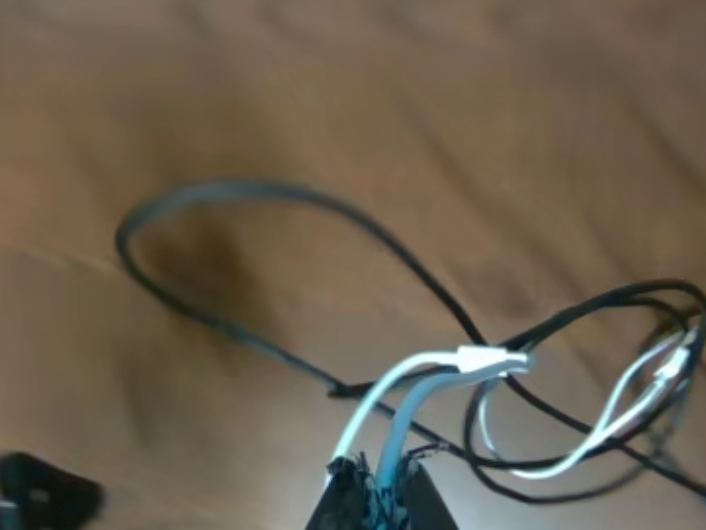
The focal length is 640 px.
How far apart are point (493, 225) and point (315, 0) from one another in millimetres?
248

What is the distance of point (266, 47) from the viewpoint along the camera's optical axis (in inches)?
21.76

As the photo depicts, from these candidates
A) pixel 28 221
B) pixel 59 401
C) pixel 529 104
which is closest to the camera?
pixel 529 104

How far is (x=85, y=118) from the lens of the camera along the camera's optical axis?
0.609 metres

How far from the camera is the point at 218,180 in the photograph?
0.550m

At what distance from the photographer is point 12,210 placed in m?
0.622

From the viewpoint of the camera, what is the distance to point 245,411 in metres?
0.510

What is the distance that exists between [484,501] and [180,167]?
1.222 ft

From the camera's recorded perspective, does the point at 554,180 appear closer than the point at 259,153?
Yes

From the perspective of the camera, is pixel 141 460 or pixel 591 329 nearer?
pixel 591 329

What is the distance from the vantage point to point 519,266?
1.496ft

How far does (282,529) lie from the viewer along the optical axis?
0.486 metres

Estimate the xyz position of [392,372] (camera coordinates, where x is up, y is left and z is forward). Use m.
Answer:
(-0.081, -0.030, 0.475)

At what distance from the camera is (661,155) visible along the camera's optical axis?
0.435 m

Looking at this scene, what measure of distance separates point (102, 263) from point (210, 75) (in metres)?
0.194

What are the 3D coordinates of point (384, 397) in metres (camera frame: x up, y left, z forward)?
(-0.100, -0.024, 0.474)

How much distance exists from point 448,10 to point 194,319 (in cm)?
32.4

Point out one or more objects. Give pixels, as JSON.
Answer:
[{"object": "white cable", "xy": [482, 358]}, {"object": "black cable", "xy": [274, 190]}]
